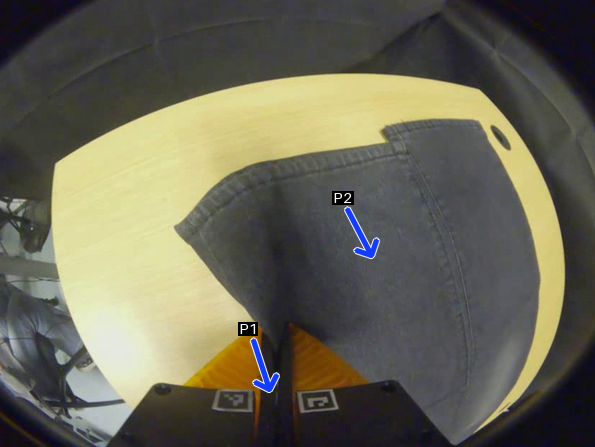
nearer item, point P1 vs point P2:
Point P1.
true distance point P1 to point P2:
12.4 centimeters.
